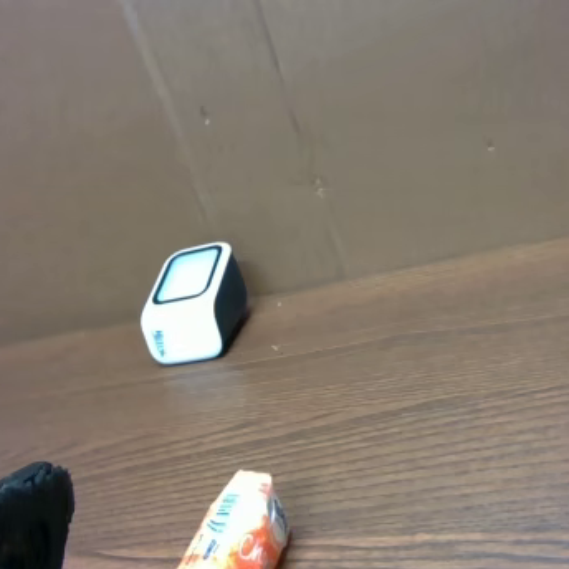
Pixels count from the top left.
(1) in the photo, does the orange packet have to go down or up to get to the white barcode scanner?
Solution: up
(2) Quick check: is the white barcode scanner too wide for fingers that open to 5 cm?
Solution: yes
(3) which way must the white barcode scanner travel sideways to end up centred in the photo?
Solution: right
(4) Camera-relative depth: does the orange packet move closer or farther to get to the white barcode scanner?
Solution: farther
